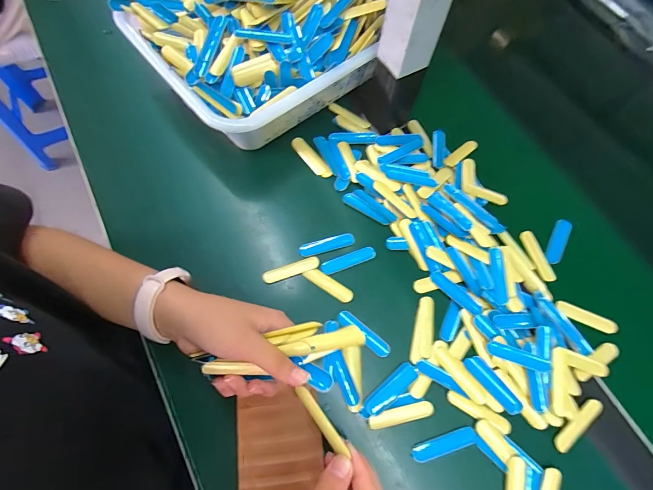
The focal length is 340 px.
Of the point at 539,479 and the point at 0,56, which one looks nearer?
the point at 539,479

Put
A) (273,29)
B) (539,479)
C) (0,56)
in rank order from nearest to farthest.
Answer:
(539,479) < (273,29) < (0,56)

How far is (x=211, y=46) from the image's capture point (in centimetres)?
37.6

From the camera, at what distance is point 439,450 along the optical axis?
316 mm

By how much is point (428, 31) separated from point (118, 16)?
35.4cm

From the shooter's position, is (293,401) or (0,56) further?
(0,56)

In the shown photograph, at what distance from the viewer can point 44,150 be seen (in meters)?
1.113

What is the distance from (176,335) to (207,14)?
0.355 metres

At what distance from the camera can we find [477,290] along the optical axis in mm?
366

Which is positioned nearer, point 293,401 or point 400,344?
point 293,401

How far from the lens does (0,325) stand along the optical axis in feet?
0.653

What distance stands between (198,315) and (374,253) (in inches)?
7.91

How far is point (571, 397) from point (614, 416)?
4.4 cm

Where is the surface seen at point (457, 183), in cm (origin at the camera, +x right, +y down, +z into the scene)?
(16.0, -7.5, 41.3)

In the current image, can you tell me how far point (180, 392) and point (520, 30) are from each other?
2.903 feet

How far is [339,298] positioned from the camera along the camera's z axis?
1.204 feet

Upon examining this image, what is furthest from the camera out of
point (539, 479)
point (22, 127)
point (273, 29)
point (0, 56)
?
point (22, 127)

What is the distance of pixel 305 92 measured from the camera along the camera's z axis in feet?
1.189

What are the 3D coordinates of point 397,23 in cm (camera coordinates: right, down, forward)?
(6.7, -21.0, 32.0)

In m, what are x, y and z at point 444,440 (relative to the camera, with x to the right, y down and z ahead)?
(0.111, 0.185, 0.319)

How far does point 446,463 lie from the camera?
0.314 meters

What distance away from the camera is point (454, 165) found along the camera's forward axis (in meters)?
0.426

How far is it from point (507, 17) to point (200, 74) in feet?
2.220
